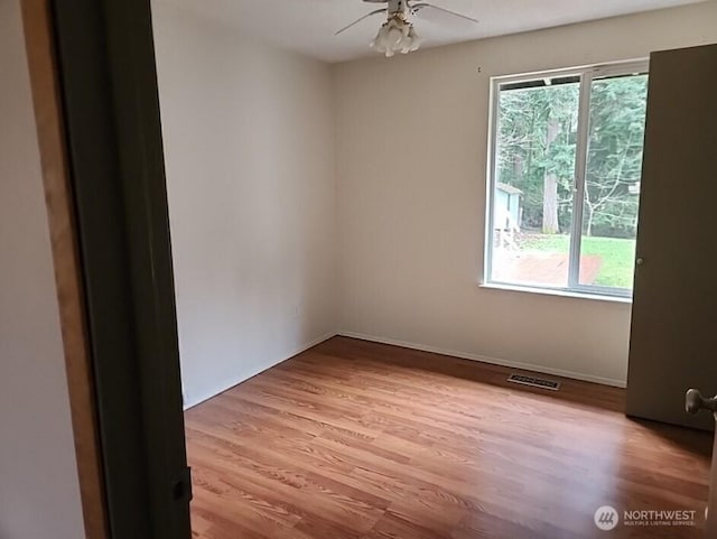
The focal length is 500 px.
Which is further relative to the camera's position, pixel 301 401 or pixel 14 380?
pixel 301 401

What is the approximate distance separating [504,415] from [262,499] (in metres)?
1.57

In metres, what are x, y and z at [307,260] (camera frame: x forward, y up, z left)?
(4.30, 0.08, 0.44)

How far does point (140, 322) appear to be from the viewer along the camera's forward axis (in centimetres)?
62

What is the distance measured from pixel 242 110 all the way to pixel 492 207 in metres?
1.99

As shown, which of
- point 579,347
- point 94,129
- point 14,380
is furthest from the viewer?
point 579,347

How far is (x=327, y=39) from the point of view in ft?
11.8

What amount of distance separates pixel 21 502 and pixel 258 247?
2.92m

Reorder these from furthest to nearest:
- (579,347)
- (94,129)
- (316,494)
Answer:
(579,347)
(316,494)
(94,129)

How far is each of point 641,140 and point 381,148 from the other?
193 centimetres

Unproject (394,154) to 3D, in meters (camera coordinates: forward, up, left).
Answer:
(4.18, 0.96, -0.30)

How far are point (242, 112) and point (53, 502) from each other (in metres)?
3.06

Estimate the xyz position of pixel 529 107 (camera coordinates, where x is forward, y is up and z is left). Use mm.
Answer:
(3697, 1200, -1262)

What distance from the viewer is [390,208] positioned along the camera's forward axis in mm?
4285

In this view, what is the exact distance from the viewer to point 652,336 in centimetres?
292

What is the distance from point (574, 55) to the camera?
134 inches

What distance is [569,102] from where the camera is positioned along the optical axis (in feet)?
11.6

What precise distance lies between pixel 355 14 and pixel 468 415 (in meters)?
2.55

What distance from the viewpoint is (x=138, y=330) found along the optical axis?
0.62 meters

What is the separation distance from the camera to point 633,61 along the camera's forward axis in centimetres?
324

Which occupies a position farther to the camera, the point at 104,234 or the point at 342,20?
the point at 342,20

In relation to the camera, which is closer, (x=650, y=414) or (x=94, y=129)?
(x=94, y=129)

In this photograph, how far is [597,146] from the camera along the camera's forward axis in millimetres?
3439
